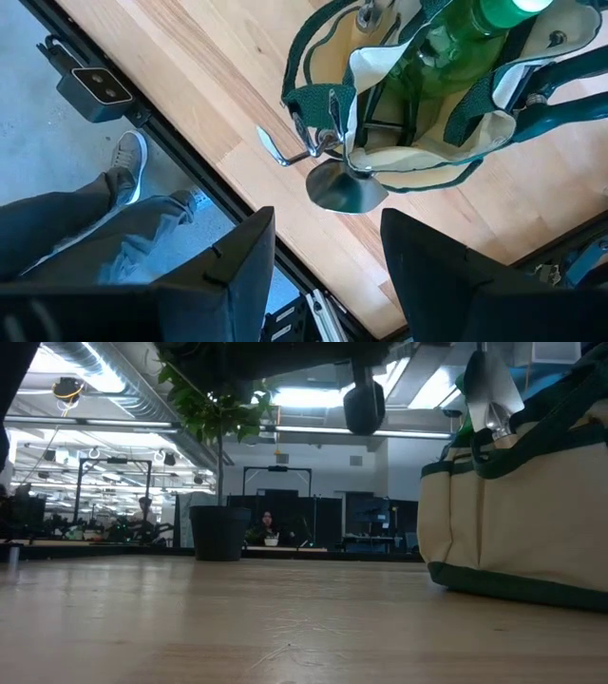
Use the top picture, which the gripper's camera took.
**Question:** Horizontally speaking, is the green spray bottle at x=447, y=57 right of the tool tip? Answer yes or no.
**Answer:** Yes

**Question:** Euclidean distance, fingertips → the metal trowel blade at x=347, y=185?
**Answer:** It's 6.9 cm.

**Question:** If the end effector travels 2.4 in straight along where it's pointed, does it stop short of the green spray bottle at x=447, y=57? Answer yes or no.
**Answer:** Yes

